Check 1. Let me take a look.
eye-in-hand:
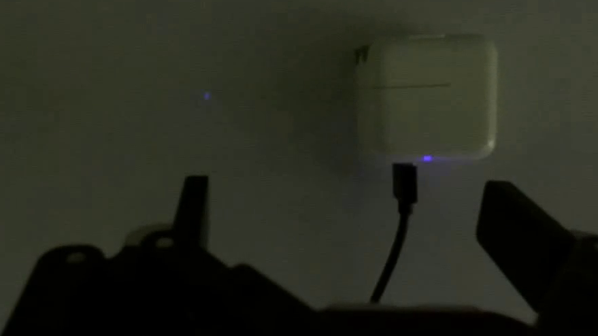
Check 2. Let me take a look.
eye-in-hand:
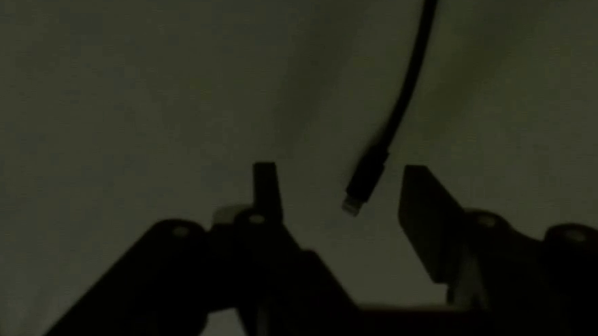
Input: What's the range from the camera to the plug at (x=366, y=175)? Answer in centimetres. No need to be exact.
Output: Approximately 19 centimetres
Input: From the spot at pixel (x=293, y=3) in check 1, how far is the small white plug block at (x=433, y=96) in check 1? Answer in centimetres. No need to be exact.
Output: Approximately 7 centimetres
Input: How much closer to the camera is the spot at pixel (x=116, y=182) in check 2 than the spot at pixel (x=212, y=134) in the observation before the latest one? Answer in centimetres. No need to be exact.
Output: 3 centimetres
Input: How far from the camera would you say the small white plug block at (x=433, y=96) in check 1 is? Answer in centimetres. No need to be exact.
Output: Approximately 18 centimetres
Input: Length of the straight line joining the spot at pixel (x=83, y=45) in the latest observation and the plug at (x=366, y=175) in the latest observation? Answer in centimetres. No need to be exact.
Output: Approximately 11 centimetres
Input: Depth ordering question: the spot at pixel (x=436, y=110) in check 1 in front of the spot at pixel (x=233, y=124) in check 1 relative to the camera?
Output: Yes
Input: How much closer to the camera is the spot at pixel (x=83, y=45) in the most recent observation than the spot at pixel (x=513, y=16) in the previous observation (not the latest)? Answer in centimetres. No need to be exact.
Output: 6 centimetres
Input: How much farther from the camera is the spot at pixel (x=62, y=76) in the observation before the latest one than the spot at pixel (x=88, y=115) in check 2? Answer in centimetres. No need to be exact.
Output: 3 centimetres
